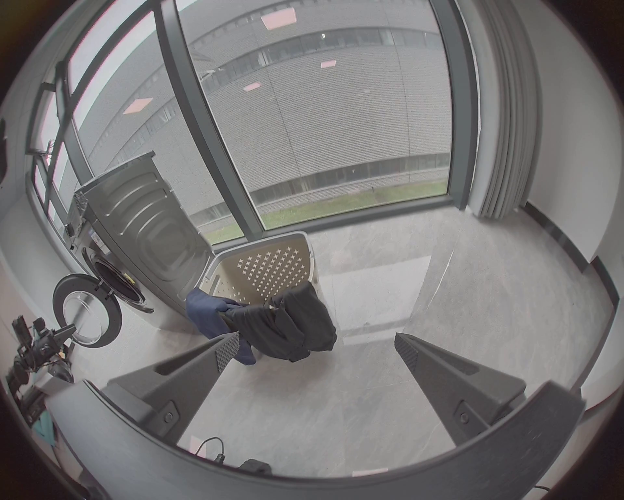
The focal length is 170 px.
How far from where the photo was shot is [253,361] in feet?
1.751

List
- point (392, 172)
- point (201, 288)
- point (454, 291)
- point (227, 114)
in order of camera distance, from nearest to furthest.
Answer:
point (201, 288) < point (454, 291) < point (227, 114) < point (392, 172)

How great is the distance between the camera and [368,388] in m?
0.440

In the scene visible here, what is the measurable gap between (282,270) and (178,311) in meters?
0.488

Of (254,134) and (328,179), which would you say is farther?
(328,179)

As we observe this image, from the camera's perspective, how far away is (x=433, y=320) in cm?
53.5

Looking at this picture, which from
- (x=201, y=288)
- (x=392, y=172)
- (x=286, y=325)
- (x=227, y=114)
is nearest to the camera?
(x=286, y=325)

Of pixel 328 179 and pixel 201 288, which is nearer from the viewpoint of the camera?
pixel 201 288

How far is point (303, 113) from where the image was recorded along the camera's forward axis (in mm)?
758

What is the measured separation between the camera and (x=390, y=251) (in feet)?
2.819

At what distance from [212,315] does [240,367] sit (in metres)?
0.381

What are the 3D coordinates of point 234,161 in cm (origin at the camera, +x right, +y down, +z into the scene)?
(-48.0, -54.5, 91.7)

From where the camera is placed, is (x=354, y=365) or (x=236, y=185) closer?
(x=354, y=365)

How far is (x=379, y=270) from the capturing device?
30.94 inches

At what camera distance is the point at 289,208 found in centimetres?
114.7

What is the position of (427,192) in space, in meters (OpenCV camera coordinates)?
(0.842, -0.417, 1.051)

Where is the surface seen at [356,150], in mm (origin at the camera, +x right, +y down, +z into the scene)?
(261, -585, 893)

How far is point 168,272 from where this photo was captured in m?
0.561

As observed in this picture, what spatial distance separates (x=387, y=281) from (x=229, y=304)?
65.3 centimetres

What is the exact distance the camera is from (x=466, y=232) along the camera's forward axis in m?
0.784

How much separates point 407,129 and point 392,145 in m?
0.138

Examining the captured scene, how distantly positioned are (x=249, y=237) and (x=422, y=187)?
127.2 centimetres

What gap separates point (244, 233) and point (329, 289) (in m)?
0.686
